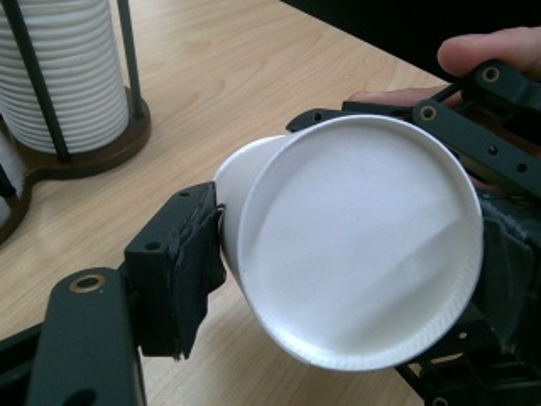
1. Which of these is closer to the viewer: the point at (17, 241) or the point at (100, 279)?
Pretty sure it's the point at (100, 279).
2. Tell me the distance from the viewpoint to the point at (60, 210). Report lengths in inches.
The point at (60, 210) sits about 9.3 inches away.
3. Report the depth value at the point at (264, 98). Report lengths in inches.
The point at (264, 98) sits about 13.7 inches away.
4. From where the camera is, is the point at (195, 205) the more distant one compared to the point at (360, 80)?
Nope
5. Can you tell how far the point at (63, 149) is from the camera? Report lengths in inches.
Close to 9.4 inches.
